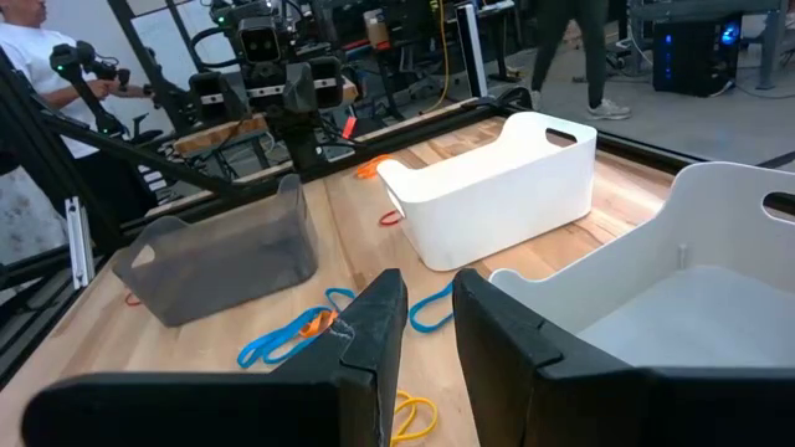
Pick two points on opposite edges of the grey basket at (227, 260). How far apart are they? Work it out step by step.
True size ≈ 18.5 cm
Opposite edges: (126, 286), (310, 224)
Size in the image = sqrt((310 - 126)^2 + (286 - 224)^2) = 194 px
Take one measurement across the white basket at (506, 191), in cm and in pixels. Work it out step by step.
True size ≈ 18.0 cm
Opposite edges: (405, 220), (594, 151)
Size in the image = sqrt((594 - 405)^2 + (220 - 151)^2) = 201 px
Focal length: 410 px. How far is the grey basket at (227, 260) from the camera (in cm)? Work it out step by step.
Distance = focal length * true size / size in the image = 410 * 18.5 / 194 = 39.1 cm
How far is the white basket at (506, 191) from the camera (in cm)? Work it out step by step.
Distance = focal length * true size / size in the image = 410 * 18.0 / 201 = 36.7 cm
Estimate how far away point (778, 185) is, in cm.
24.4
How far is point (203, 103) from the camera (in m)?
0.51
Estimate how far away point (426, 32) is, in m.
3.58
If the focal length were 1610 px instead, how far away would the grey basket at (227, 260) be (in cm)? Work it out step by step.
Distance = focal length * true size / size in the image = 1610 * 18.5 / 194 = 153.5 cm
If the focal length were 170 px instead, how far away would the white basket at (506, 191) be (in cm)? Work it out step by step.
Distance = focal length * true size / size in the image = 170 * 18.0 / 201 = 15.2 cm
